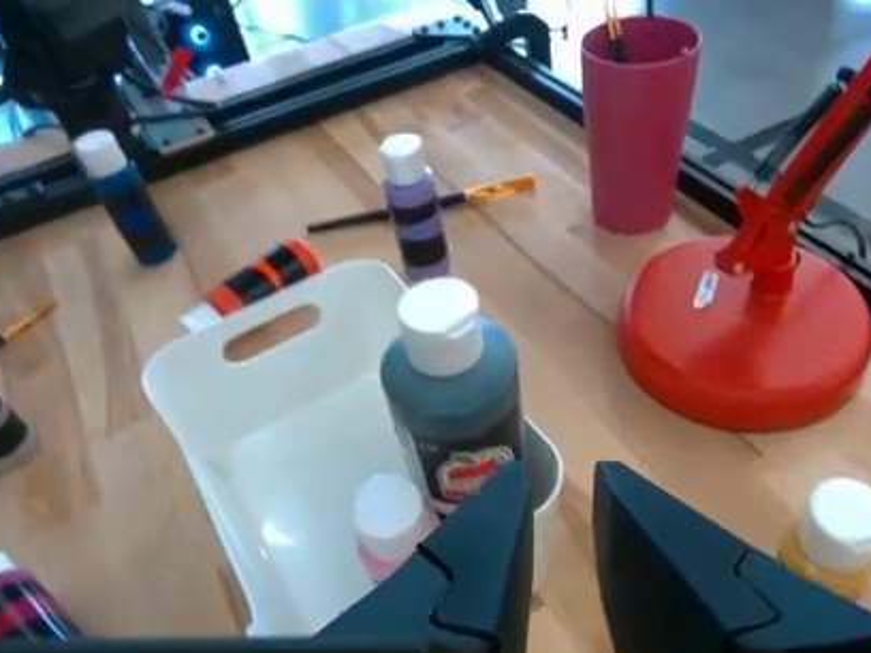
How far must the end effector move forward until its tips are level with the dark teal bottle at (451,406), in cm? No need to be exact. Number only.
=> 12
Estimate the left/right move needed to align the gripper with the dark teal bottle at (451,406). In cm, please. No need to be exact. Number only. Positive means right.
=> -3
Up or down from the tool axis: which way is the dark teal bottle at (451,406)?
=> down
